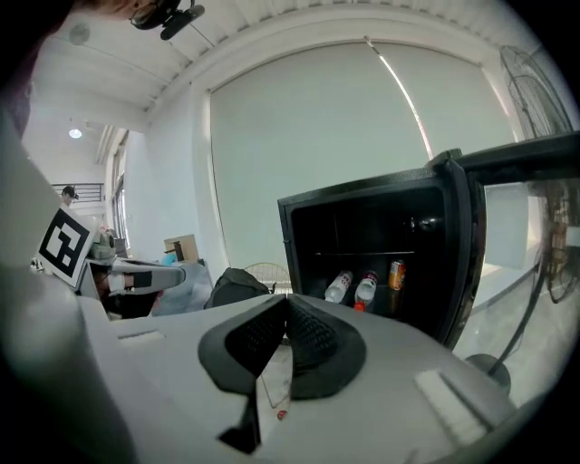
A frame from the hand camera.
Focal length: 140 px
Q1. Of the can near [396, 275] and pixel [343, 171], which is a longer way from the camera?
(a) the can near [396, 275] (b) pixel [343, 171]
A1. b

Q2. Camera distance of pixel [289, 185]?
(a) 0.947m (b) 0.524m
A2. a

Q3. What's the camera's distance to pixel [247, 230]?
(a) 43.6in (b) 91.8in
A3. a

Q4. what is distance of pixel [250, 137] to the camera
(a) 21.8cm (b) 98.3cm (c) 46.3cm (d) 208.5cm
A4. b

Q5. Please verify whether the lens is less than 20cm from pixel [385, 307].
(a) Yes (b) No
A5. b

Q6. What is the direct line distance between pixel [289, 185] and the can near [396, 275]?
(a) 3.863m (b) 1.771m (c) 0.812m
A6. c

